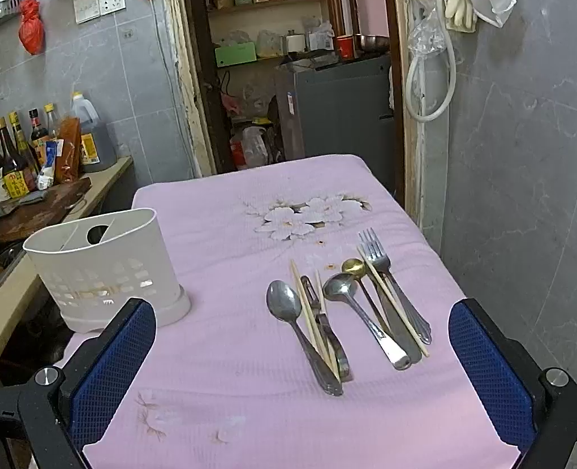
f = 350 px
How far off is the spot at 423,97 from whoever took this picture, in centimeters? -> 99.1 centimeters
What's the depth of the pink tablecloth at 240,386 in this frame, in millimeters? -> 296 millimeters
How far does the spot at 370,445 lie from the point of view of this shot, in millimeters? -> 231 millimeters
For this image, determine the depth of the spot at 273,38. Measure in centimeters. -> 199.0 centimeters
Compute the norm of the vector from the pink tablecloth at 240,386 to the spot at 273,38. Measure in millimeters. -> 2196 millimeters
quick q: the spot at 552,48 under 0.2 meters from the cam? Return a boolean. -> false
